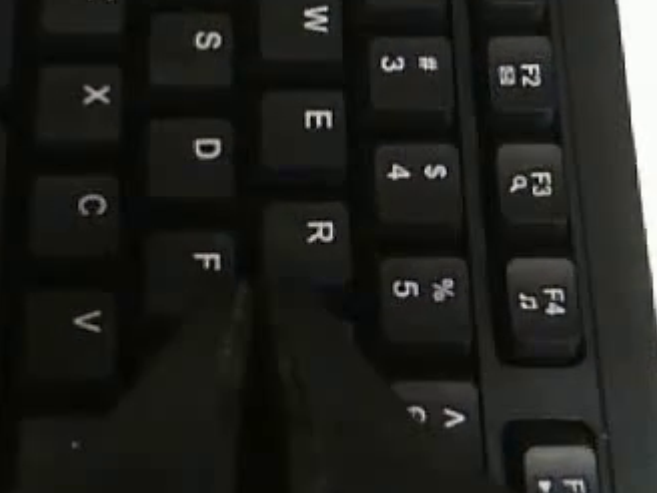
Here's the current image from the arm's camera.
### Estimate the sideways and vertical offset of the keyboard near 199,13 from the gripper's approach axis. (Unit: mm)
left: 9, then up: 31

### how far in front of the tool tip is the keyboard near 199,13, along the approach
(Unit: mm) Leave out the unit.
69

